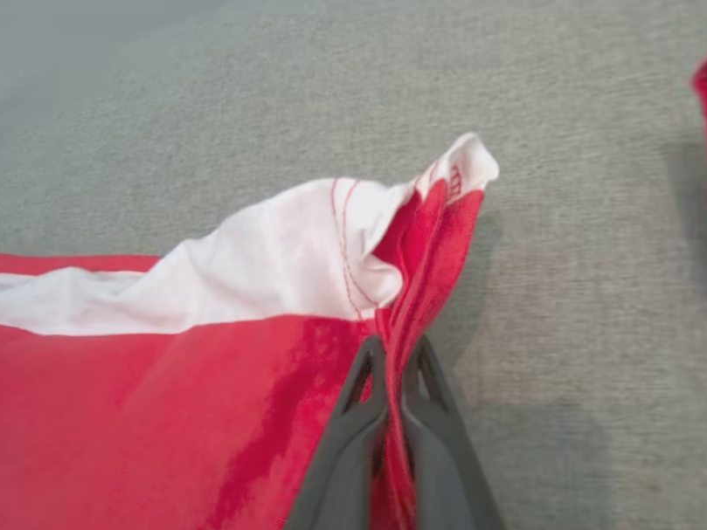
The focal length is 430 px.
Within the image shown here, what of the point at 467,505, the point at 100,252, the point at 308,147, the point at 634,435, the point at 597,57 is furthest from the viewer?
the point at 100,252

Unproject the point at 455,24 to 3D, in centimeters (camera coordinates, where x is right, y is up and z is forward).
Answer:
(4.4, 10.4, 19.2)

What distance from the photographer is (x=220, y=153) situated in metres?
0.221

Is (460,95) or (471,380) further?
(460,95)

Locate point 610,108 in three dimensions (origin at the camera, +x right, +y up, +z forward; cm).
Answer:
(8.4, 5.2, 13.9)

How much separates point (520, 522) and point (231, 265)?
115 mm

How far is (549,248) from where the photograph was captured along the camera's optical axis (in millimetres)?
127

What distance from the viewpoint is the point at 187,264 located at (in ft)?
0.507

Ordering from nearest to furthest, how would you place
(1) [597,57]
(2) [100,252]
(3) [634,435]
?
(3) [634,435]
(1) [597,57]
(2) [100,252]

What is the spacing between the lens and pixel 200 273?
15.2 centimetres

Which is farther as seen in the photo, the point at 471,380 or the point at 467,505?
the point at 471,380

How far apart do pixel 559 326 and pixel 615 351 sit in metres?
0.016

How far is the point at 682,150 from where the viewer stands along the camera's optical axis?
0.401 feet

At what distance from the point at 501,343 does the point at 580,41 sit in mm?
119

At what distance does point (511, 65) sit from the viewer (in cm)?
16.6

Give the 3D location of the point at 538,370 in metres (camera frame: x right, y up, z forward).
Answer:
(0.051, -0.029, 0.113)

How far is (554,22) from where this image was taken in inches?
6.64

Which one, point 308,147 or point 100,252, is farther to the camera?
point 100,252

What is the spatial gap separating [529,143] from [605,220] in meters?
0.039

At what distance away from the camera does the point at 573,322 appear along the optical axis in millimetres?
114

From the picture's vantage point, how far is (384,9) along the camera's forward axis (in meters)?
0.220

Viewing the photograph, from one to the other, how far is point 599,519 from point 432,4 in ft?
0.704

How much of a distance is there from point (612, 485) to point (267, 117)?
0.204 m
